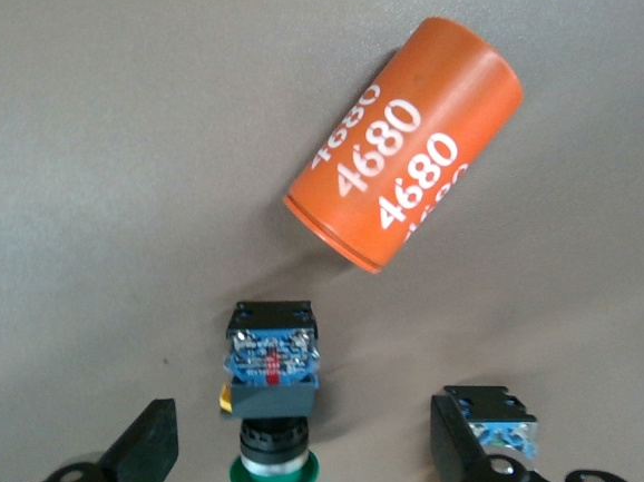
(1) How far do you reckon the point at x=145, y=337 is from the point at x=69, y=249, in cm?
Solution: ~4.7 cm
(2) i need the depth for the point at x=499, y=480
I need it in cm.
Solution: ~9.7 cm
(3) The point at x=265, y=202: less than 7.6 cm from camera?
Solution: Nope
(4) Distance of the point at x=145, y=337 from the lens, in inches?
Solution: ~7.4 in
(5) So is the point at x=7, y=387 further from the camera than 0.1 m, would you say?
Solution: Yep
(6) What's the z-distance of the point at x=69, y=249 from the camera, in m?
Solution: ~0.175 m
